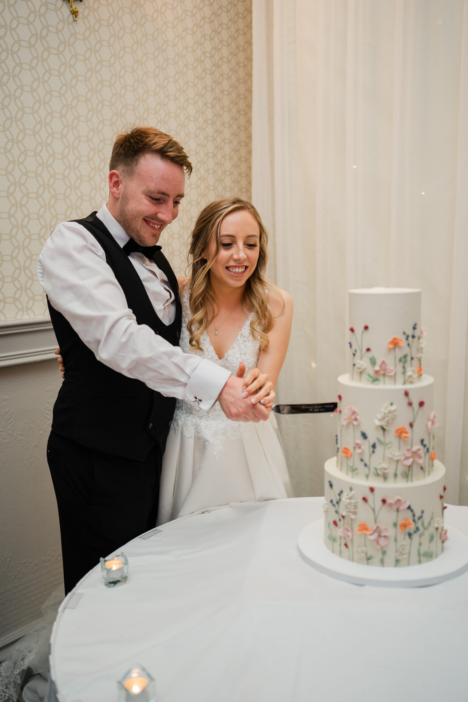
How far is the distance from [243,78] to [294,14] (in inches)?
21.0

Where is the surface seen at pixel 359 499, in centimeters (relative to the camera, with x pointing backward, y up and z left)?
(-117, -32, -27)

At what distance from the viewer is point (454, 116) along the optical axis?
205cm

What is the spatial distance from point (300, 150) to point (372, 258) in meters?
0.69

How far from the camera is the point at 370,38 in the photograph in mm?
2256

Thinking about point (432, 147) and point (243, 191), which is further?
point (243, 191)

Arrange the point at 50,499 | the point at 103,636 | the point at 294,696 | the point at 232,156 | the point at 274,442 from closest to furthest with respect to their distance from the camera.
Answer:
the point at 294,696, the point at 103,636, the point at 274,442, the point at 50,499, the point at 232,156

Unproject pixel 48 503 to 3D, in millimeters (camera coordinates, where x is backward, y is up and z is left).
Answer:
(-2402, -673, 820)

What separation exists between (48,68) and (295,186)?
1207 mm

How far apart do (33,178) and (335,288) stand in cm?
140

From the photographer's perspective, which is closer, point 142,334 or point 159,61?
point 142,334

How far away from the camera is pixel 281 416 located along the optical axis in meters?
2.79

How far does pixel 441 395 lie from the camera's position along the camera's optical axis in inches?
85.7

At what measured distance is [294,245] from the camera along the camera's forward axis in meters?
2.70

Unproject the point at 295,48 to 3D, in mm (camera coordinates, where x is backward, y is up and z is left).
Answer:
(-2611, 1453, -298)

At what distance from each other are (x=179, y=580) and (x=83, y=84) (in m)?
2.07

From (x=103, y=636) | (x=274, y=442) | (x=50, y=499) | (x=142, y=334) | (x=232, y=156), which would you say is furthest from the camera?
(x=232, y=156)

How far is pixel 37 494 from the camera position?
236 cm

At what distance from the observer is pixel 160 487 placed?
183 centimetres

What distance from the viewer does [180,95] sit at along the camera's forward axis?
2.74m

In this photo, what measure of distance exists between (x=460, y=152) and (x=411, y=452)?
1336 mm

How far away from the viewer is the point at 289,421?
277 centimetres

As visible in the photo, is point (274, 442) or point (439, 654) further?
point (274, 442)
